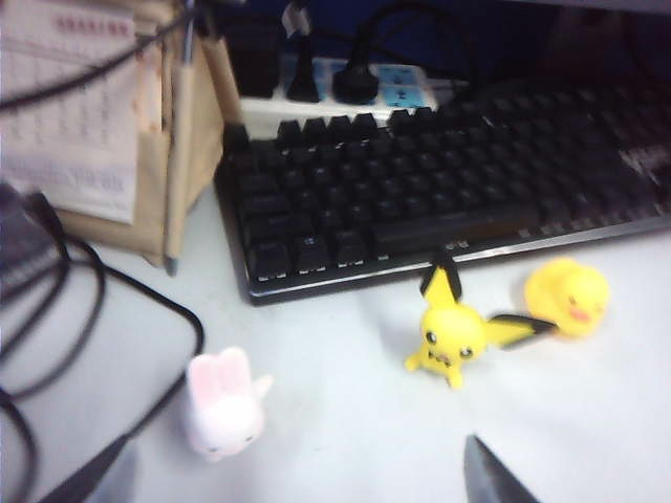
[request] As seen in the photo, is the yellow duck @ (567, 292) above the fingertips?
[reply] yes
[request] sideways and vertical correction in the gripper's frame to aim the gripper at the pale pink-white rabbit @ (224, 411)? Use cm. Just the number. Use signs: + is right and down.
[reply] [-3.5, 5.5]
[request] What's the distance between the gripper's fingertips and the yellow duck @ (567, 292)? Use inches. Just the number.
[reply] 8.5
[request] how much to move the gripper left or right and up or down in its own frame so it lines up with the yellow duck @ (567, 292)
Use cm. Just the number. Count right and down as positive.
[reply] [13.1, 6.9]
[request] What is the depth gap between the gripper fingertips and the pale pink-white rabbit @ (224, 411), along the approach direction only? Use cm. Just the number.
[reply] 5.8
